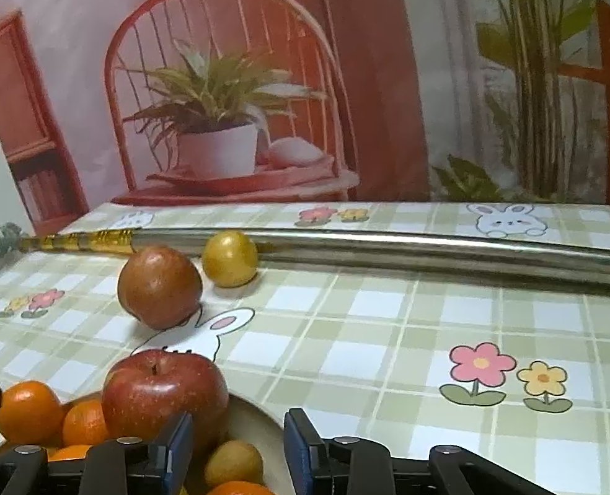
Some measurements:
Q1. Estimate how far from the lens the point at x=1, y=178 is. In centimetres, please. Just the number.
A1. 118.5

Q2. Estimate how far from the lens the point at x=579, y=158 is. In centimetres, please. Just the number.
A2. 58.4

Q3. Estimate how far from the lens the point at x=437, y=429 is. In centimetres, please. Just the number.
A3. 22.0

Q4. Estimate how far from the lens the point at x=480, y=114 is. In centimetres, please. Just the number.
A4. 61.5

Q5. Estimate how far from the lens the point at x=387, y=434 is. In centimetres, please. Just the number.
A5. 22.3

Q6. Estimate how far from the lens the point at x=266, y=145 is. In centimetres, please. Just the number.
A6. 72.9

